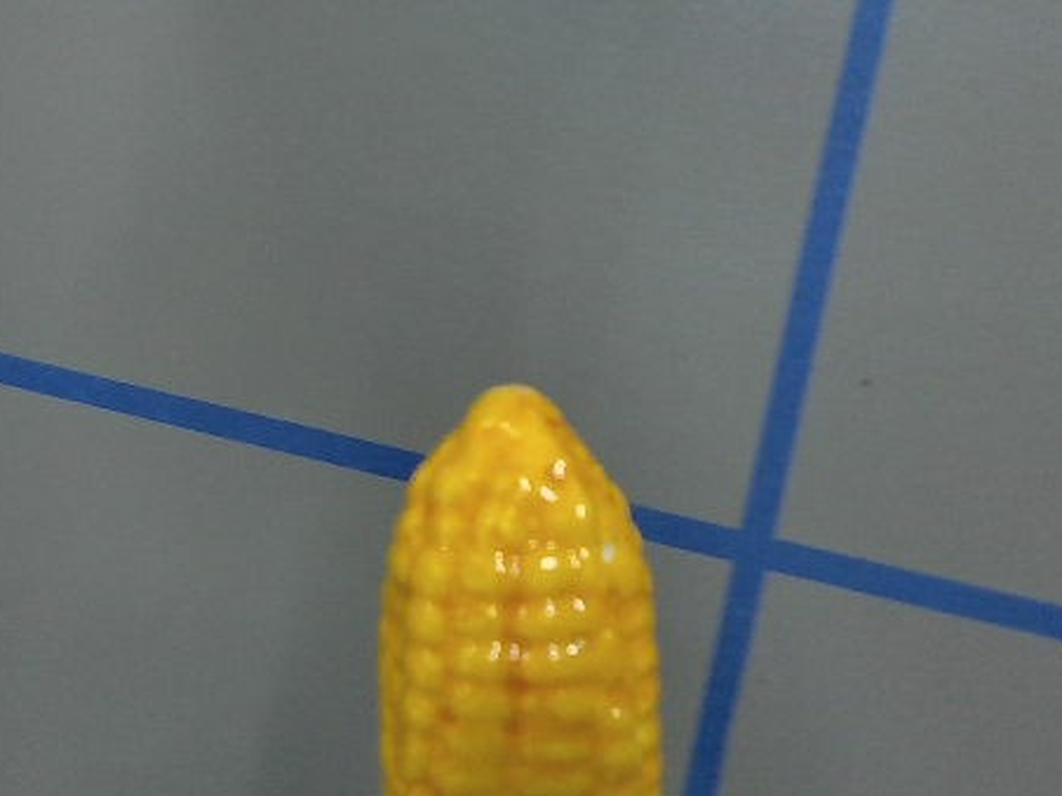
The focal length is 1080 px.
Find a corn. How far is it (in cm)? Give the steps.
Pixel: (518, 623)
Edge pixels: (384, 616), (652, 616)
Apparent span = 652 − 384 = 268 px
Actual span ≈ 3.8 cm
Distance = focal length × actual span ÷ apparent span = 1080 × 3.8 ÷ 268 = 15.3 cm
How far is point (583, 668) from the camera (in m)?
0.142
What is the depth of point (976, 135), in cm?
31.2
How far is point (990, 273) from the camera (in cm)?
31.3
